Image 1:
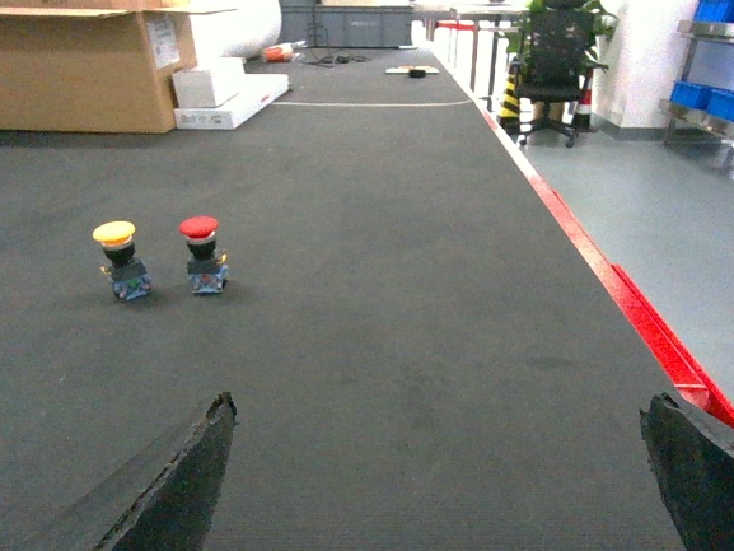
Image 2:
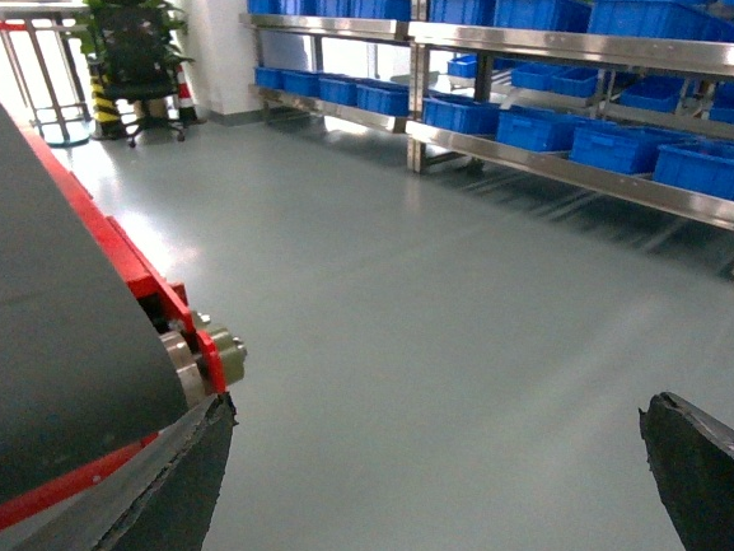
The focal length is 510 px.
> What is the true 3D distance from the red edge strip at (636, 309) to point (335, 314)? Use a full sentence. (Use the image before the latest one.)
The direct distance between the red edge strip at (636, 309) and point (335, 314) works out to 322 mm.
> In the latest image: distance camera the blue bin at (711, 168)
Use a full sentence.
The estimated depth of the blue bin at (711, 168) from the camera is 2004 mm.
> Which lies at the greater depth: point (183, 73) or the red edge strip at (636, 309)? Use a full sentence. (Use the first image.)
As for point (183, 73) and the red edge strip at (636, 309), the farther away is point (183, 73).
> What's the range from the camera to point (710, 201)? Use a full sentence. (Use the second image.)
The depth of point (710, 201) is 2016 mm.
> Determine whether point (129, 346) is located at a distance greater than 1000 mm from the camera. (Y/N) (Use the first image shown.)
N
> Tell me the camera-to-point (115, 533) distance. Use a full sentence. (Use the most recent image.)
Point (115, 533) is at a depth of 65 mm.
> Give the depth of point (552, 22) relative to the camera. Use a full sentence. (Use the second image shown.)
The range from the camera to point (552, 22) is 2360 mm.
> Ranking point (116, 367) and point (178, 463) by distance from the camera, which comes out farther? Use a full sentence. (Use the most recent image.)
Of the pair point (116, 367) and point (178, 463), the one farther out is point (116, 367).
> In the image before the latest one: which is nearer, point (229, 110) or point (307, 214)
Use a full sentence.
For point (229, 110) versus point (307, 214), closer to the camera is point (307, 214).
